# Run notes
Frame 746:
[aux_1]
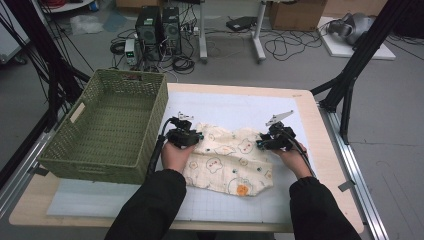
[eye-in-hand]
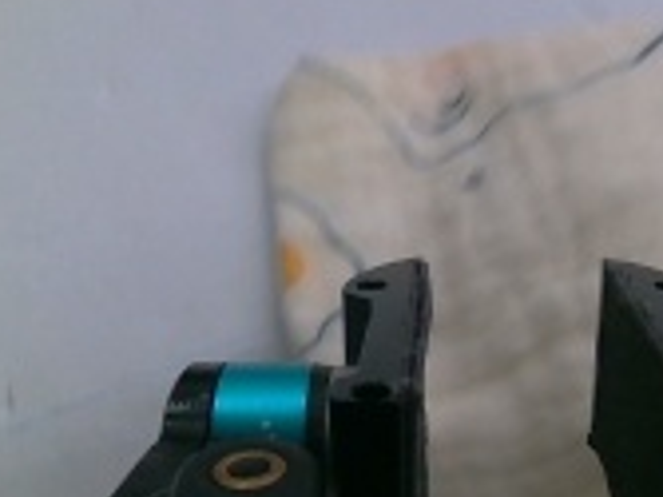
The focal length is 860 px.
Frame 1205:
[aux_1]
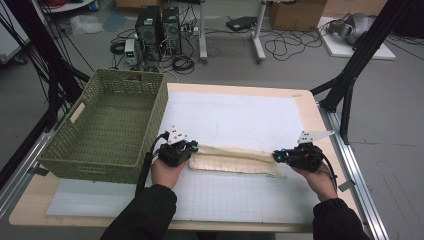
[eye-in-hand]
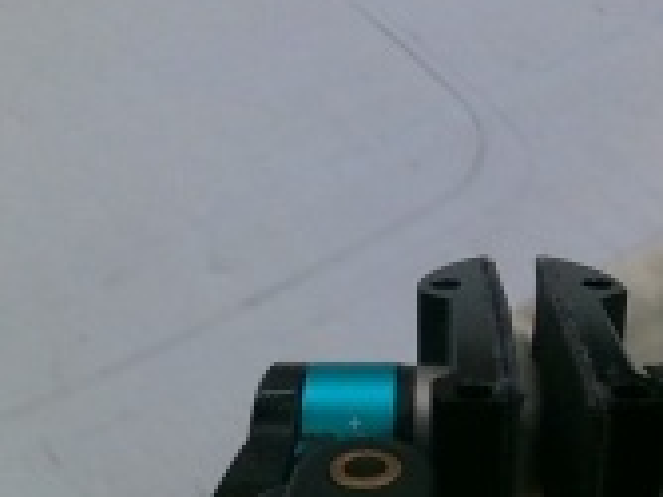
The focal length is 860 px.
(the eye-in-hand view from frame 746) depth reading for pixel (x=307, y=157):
5.7 inches
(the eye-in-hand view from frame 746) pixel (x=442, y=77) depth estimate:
6.1 inches
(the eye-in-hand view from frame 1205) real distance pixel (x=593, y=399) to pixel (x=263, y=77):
6.4 inches
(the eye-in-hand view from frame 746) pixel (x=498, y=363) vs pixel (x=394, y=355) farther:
pixel (x=498, y=363)
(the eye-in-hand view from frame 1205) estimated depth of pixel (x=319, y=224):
7.4 inches
